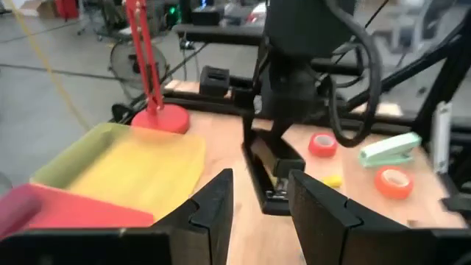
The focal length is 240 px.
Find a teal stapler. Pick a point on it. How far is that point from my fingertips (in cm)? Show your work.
Where the fingertips would meet: pixel (259, 176), depth ≈ 11.0 cm
Teal stapler: pixel (388, 152), depth ≈ 49.3 cm
Ahead = object depth − fingertip depth = 49.3 − 11.0 = 38.3 cm
Right of the fingertips ≈ 30.4 cm
Down from the fingertips ≈ 1.6 cm
Distance = √(ahead² + right² + down²) = √(38.3² + 30.4² + 1.6²) = 48.9 cm
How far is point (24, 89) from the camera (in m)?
2.696
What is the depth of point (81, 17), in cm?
486.6
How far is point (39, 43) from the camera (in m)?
4.054
